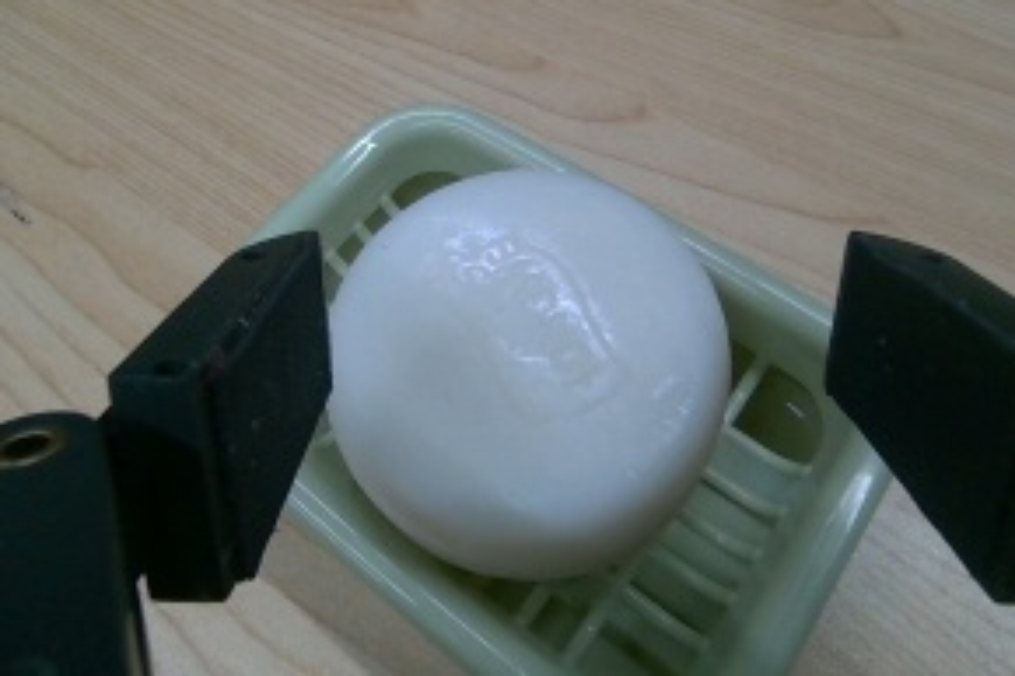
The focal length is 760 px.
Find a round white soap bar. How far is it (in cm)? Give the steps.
Pixel: (526, 408)
Edge pixels: (528, 173), (528, 576)
Size in pixels = 576 − 173 = 403 px
Actual size ≈ 6.3 cm
Depth = focal length × actual size ÷ size in pixels = 760 × 6.3 ÷ 403 = 11.9 cm
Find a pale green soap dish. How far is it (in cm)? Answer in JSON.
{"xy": [705, 607], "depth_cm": 12.7}
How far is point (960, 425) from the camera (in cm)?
7.5
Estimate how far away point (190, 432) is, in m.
0.065
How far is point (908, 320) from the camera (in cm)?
8.2
